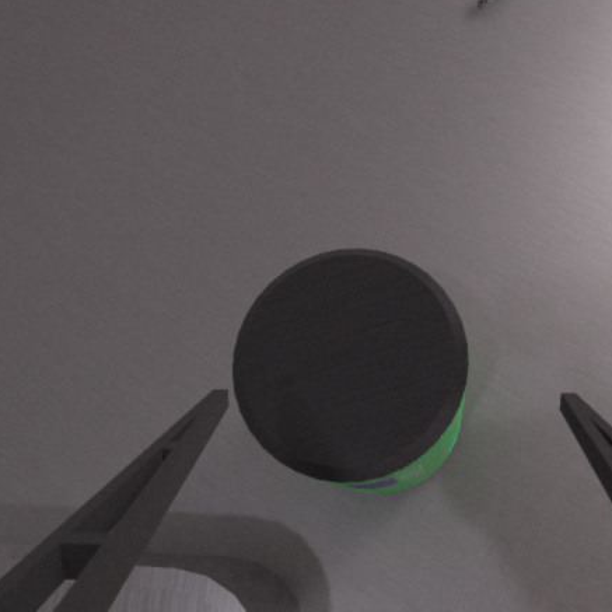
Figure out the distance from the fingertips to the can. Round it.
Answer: Distance is 4 centimeters.
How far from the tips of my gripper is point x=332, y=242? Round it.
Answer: Estimated at 18 centimeters.
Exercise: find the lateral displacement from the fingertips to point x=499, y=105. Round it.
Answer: It comes to 6 centimeters right.
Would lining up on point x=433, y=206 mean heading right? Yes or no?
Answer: yes
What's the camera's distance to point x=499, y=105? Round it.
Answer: 35 centimeters.
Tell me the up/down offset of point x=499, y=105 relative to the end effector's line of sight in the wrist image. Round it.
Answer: Around 8 centimeters up, I think.
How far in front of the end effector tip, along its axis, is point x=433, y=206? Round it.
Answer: Approximately 19 centimeters.
